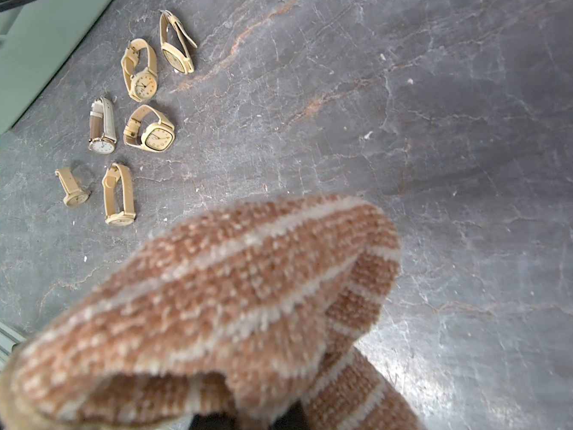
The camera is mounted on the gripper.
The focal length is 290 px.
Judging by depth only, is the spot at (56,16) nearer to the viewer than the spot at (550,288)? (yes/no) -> no
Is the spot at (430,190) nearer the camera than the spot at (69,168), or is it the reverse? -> the spot at (430,190)
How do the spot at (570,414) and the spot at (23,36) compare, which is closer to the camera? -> the spot at (570,414)
